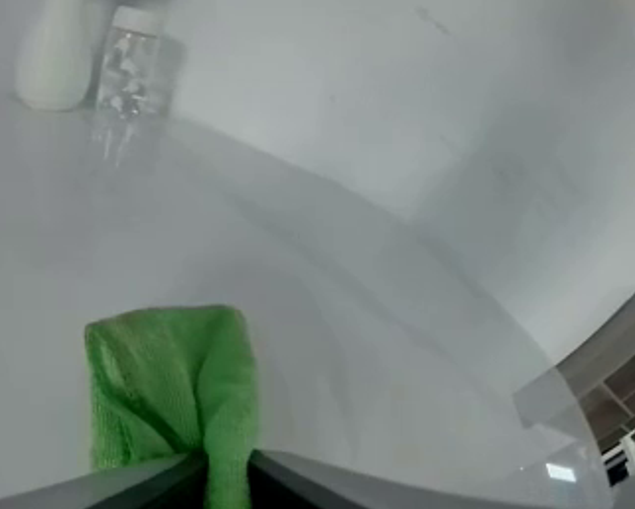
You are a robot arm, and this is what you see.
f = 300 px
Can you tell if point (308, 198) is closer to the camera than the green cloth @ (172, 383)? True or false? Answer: false
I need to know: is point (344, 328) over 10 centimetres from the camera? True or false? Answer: true
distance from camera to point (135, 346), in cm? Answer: 9.3 centimetres
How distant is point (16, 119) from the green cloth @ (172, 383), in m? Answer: 0.375 metres
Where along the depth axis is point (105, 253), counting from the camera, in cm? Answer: 15.1 centimetres
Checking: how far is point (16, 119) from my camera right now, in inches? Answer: 8.7 inches
